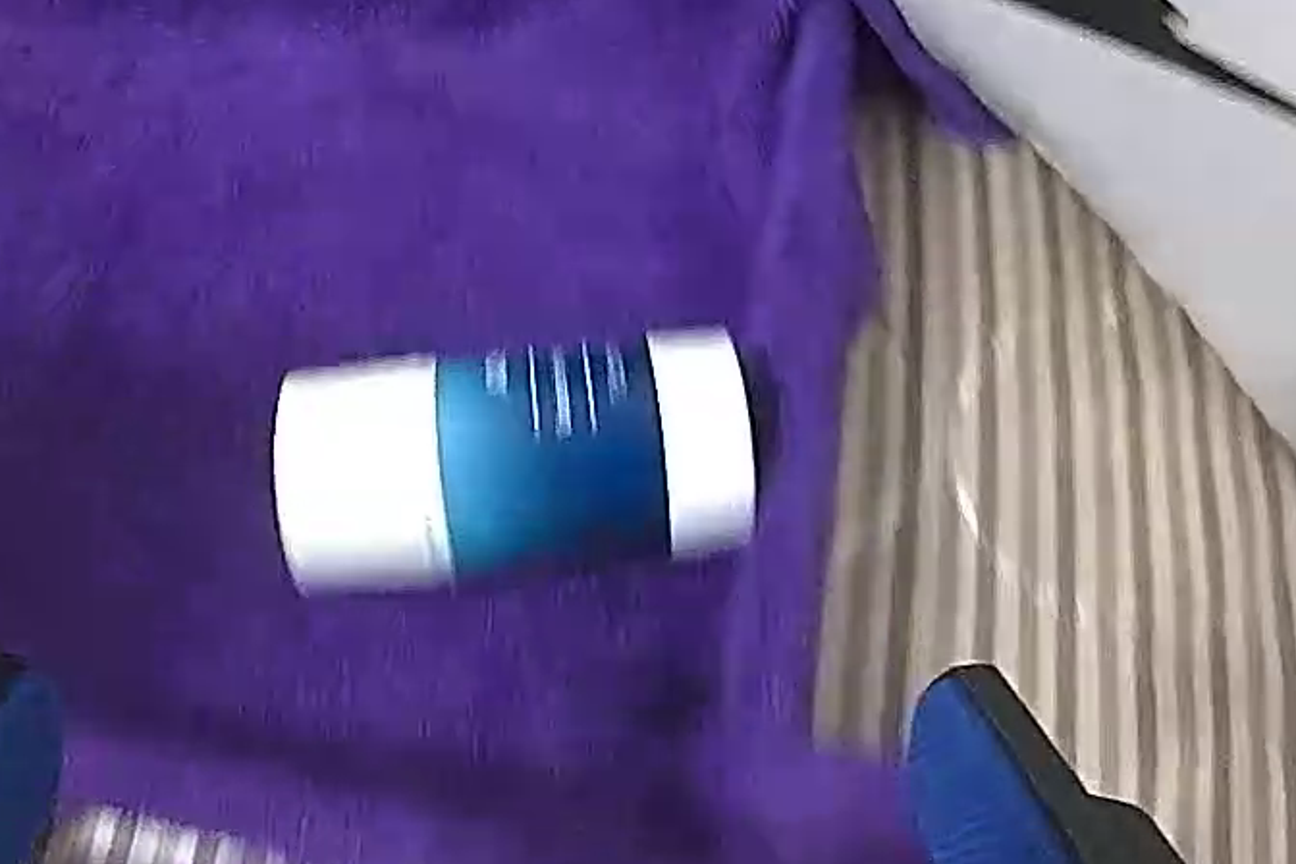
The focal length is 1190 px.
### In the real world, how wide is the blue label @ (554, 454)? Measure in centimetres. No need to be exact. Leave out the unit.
3

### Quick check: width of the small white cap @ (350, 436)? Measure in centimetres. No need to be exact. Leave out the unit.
3

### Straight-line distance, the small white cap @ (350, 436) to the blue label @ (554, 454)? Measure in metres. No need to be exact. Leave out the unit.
0.03

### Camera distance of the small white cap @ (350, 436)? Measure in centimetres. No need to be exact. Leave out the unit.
19

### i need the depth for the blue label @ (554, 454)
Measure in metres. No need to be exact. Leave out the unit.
0.18

